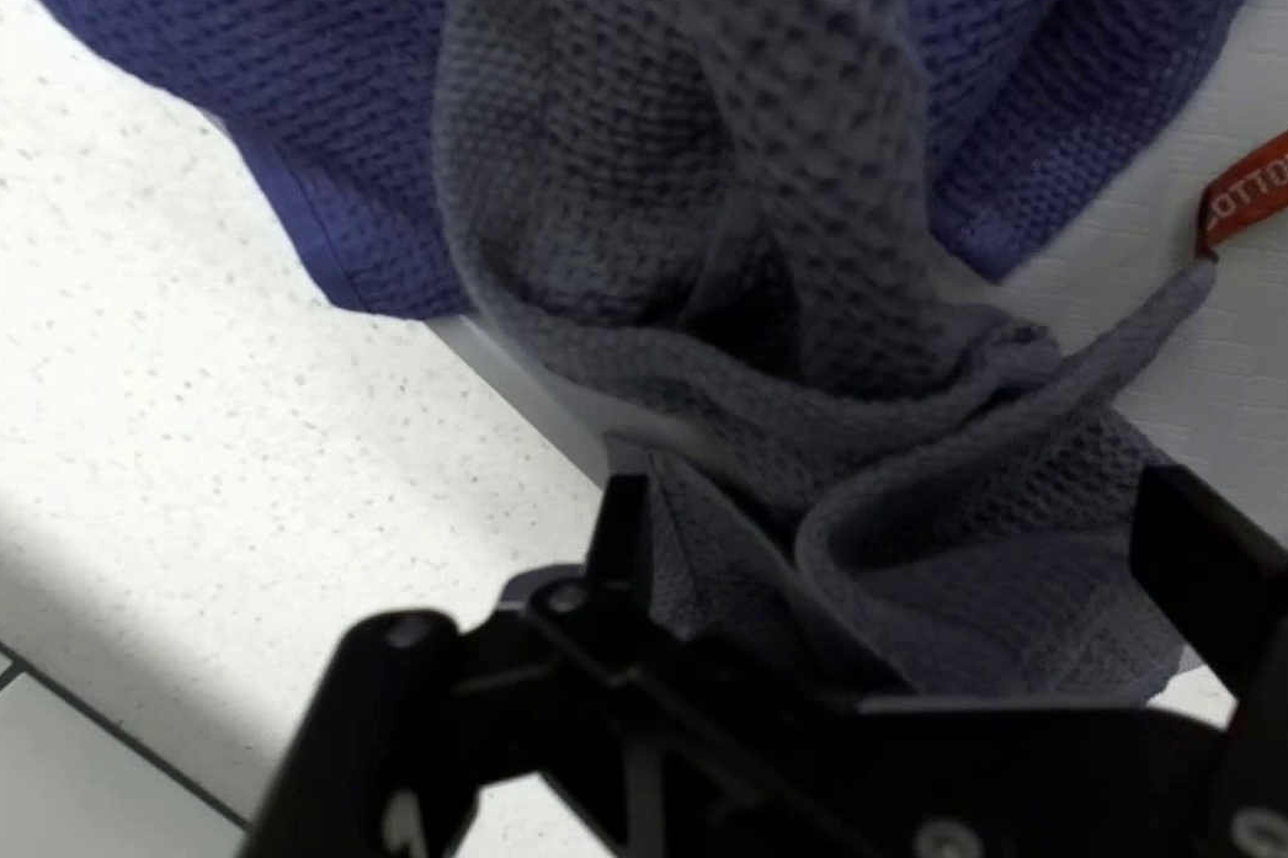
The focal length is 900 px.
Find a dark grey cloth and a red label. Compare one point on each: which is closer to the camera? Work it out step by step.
Dark grey cloth: at (839, 243), depth ≈ 13.2 cm
Red label: at (1270, 184), depth ≈ 18.3 cm
Comparison: 13.2 < 18.3
Closer to the camera: dark grey cloth
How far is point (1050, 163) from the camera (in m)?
0.20
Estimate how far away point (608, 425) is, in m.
0.24
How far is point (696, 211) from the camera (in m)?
0.16
